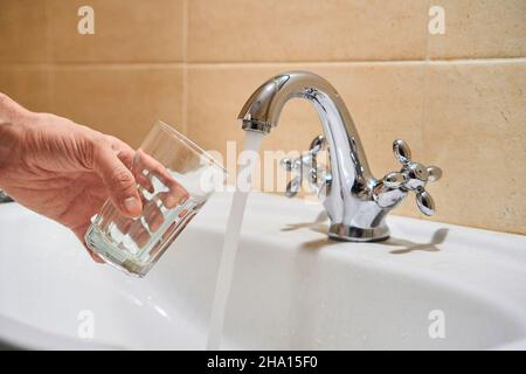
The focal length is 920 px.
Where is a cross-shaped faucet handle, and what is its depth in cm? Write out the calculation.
Location: (413, 177)
Edges: (393, 142), (434, 212)
Span in pixels = sqrt((434 - 393)**2 + (212 - 142)**2) = 81 px
Actual span ~ 6.1 cm
Distance = focal length * actual span / span in pixels = 920 * 6.1 / 81 = 69.3 cm
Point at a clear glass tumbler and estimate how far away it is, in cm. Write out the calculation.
Location: (161, 201)
Edges: (112, 264), (195, 145)
Span in pixels = sqrt((195 - 112)**2 + (264 - 145)**2) = 145 px
Actual span ~ 9.8 cm
Distance = focal length * actual span / span in pixels = 920 * 9.8 / 145 = 62.2 cm
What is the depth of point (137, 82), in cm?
100.2
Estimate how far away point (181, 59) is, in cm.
95.9
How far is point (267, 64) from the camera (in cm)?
88.3
